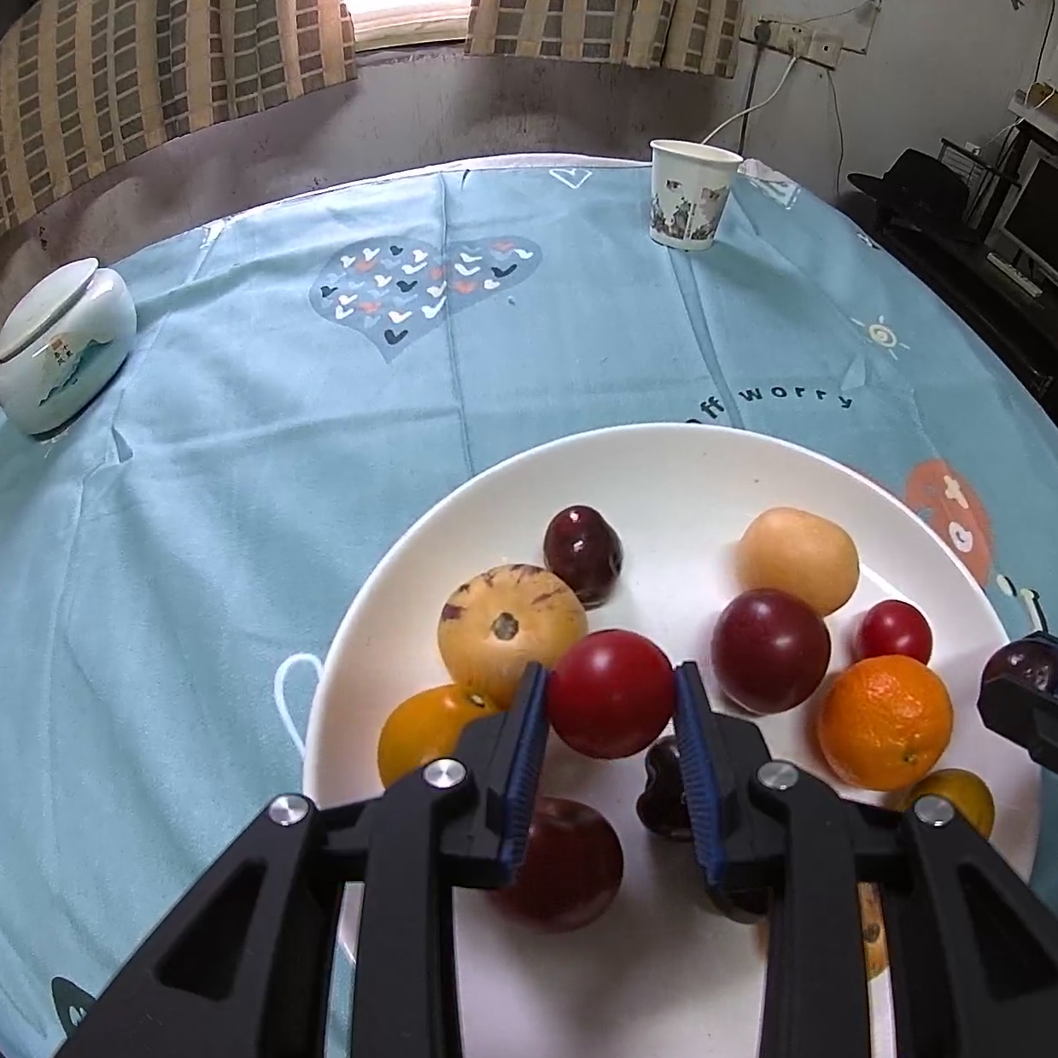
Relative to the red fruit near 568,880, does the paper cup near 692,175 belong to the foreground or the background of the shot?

the background

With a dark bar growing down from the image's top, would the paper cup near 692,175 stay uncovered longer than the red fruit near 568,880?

no

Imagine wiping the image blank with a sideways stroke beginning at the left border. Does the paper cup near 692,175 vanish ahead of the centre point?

no

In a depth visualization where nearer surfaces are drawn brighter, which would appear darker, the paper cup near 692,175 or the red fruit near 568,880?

the paper cup

